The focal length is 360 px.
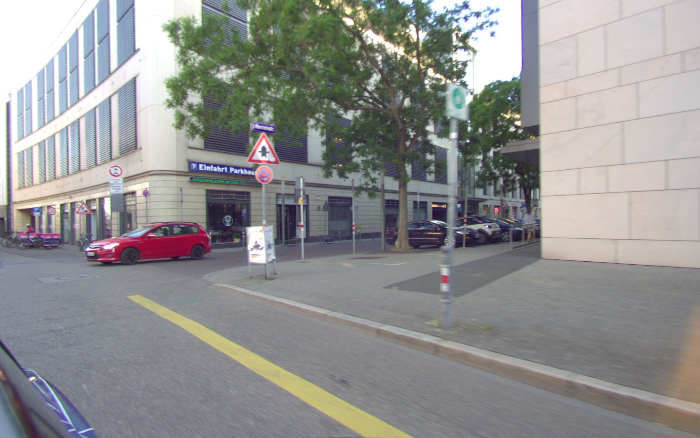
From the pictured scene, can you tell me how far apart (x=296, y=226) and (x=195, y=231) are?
1211 cm

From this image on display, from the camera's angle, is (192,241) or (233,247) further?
(233,247)

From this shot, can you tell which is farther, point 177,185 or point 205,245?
point 177,185

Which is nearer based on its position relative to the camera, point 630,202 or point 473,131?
point 630,202

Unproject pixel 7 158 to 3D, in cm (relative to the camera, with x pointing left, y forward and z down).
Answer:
(4143, 4471, -701)

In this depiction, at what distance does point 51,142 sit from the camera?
33.9 metres

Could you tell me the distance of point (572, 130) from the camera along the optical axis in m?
9.53

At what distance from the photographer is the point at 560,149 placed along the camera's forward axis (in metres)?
9.73

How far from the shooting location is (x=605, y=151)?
9013mm

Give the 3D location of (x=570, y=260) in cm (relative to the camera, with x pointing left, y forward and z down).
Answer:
(-512, 823, 94)

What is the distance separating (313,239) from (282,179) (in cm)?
507

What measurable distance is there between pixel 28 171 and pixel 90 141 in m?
20.0

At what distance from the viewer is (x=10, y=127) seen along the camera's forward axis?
141ft

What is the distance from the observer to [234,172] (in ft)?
73.1

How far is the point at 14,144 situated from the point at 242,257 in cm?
4530

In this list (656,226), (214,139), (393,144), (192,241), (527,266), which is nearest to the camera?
(527,266)

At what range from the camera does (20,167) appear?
133 ft

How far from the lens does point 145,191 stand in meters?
19.4

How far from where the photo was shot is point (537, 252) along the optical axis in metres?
9.67

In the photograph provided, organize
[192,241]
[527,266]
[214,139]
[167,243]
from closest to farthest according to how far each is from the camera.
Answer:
[527,266] → [167,243] → [192,241] → [214,139]

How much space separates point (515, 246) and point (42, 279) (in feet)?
42.8

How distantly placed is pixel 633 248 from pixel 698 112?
3.10m

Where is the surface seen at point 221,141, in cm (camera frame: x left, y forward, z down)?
(822, 2421, -492)
